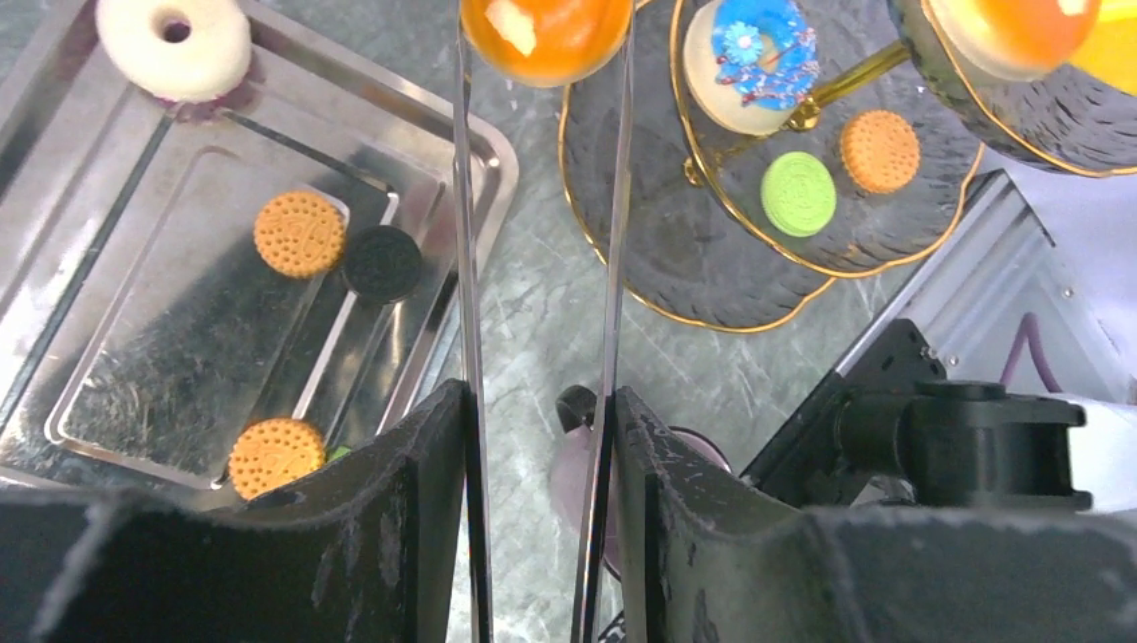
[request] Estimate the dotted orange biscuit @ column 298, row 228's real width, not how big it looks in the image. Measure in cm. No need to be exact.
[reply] about 5 cm
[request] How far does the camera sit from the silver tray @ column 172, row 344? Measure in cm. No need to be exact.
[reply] about 32 cm
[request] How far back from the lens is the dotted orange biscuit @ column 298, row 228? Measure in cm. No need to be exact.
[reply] about 33 cm
